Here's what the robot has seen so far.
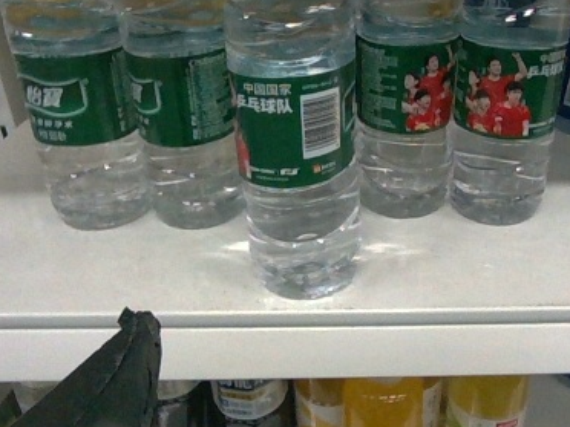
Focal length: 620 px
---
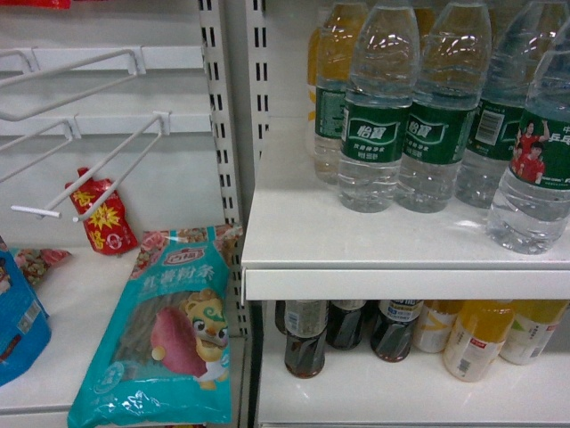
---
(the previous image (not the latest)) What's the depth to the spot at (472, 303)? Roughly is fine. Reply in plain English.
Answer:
I'd say 32 cm.
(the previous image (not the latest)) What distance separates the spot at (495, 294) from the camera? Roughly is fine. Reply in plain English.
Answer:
Approximately 33 cm.
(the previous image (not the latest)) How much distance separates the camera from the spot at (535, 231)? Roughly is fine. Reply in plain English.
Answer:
Somewhere near 38 cm.
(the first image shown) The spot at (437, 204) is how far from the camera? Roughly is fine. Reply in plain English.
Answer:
Its depth is about 40 cm.
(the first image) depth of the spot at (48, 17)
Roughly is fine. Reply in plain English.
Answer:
Close to 34 cm.
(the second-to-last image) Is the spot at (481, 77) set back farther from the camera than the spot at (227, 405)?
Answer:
no
